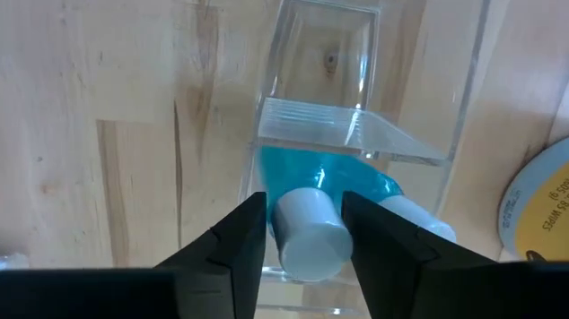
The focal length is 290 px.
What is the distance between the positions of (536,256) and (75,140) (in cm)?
27.7

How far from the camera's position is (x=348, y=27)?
0.15m

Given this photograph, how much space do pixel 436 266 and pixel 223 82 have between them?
5.29 inches

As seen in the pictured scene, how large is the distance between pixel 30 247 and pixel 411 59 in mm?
262

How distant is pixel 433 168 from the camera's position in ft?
0.61

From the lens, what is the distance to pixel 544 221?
167mm

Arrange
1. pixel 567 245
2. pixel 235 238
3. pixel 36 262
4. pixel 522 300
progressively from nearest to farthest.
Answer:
pixel 522 300 → pixel 235 238 → pixel 567 245 → pixel 36 262

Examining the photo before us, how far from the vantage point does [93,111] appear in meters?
0.16

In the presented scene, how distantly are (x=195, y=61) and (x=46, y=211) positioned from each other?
13.4 cm

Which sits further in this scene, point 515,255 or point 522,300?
point 515,255

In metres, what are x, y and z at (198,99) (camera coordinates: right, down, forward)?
(-0.047, -0.033, 0.160)

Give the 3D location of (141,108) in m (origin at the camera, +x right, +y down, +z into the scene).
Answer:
(-0.079, -0.028, 0.160)

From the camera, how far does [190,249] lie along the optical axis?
0.06 meters

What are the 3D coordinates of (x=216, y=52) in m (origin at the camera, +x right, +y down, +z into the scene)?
(-0.036, -0.056, 0.152)

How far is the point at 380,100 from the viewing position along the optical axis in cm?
16.8

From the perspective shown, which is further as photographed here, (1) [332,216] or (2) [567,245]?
(2) [567,245]

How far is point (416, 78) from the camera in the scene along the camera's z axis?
0.17 metres

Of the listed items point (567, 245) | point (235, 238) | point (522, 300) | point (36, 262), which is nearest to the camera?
point (522, 300)

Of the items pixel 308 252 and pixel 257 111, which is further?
pixel 257 111

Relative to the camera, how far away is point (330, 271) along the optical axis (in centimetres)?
8.5

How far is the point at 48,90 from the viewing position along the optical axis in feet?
0.50

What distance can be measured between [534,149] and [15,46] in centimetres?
30.3

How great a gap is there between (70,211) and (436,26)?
0.24 metres
